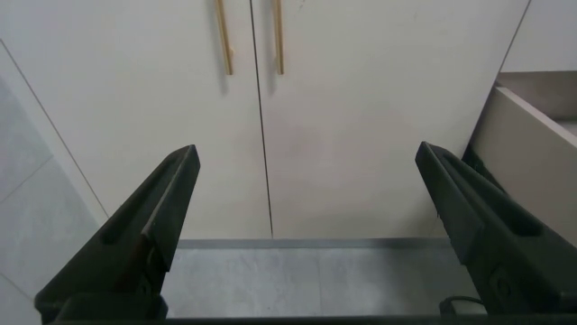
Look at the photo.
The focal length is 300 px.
If I'm looking through this camera, how far away is the point at <229, 109>, in centimetres? Round it. About 53cm.
Compute the depth of the point at <386, 268> in camera coordinates. [centimetres] Round it. About 80cm.
Tell me which of the point at <249, 36> and the point at <265, 277> is more distant from the lens. The point at <265, 277>.
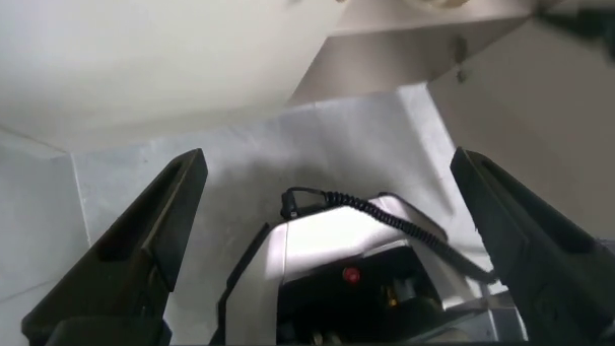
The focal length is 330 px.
If I'm looking through this camera, how far away is the point at <392, 217>, in centimetres? Round it. About 60cm.
Compute the depth of the point at <325, 5> in camera coordinates. [centimetres] Round it. About 31cm.
Tell me which of the point at <222, 215> and the point at <299, 19> is more distant from the lens. The point at <222, 215>.
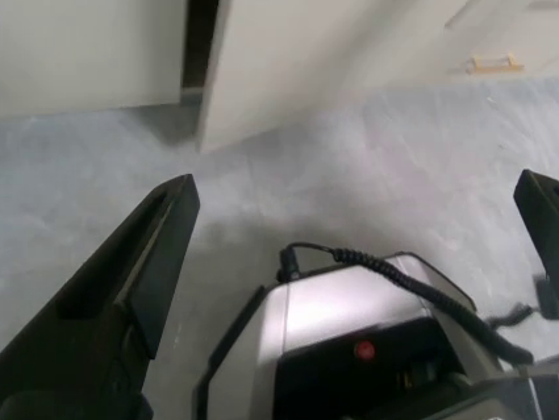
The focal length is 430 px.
If I'm looking through this camera, how far away is the point at <62, 15>, in centimetres? Round it. About 47cm.
Compute the depth of the point at <503, 131> in camera coordinates. [centimetres] Round it. About 107cm.
Tell me which of the point at <137, 66> and the point at <180, 386> is more distant from the lens. The point at <180, 386>.
